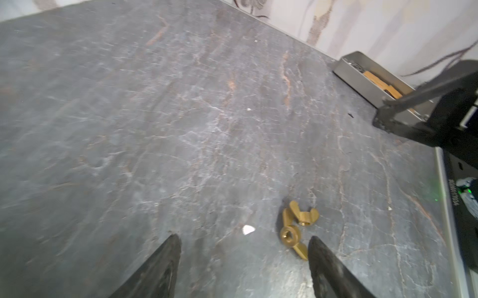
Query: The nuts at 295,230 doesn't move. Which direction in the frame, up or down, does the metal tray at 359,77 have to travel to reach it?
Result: down
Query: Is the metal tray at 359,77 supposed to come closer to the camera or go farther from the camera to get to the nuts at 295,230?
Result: closer
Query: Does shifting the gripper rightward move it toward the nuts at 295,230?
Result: Yes
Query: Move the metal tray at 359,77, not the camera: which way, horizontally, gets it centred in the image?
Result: left
